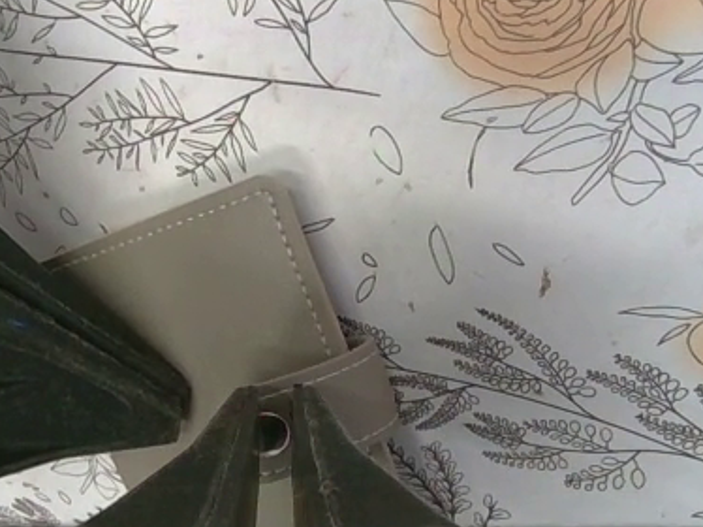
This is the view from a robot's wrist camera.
From the viewpoint of this shot, is point (656,437) under 20 centimetres away? Answer yes or no. -> yes
How far away from the viewer does point (579,134) sit? Write numbers in words. -> fourteen centimetres
For this image, determine the depth of point (412,236). Write numbers in words. -> sixteen centimetres
distance from camera to point (423,236)? Write numbers in words. -> sixteen centimetres
distance from camera to point (196,230)? Write numbers in words. -> sixteen centimetres
